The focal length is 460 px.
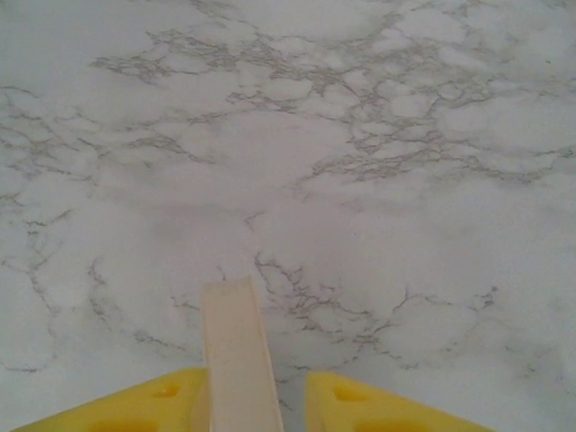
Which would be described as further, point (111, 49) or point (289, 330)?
point (111, 49)

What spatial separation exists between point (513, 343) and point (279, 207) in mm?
160

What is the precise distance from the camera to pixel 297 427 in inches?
9.52

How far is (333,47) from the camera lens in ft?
1.265

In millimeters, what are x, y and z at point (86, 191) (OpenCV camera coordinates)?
(-136, -17, 301)

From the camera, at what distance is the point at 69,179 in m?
0.304

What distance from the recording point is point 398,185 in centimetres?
32.1

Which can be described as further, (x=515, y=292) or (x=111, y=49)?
(x=111, y=49)

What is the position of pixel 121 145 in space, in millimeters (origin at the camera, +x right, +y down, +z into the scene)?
(-120, -50, 322)

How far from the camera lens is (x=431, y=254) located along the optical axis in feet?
0.976

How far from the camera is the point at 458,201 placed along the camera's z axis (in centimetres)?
31.8

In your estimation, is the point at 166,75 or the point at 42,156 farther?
the point at 166,75

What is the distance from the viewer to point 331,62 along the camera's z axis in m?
0.376

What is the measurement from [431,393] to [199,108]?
24.5cm

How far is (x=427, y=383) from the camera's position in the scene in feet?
0.847

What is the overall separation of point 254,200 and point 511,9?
12.03 inches

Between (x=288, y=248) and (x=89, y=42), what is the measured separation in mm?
246
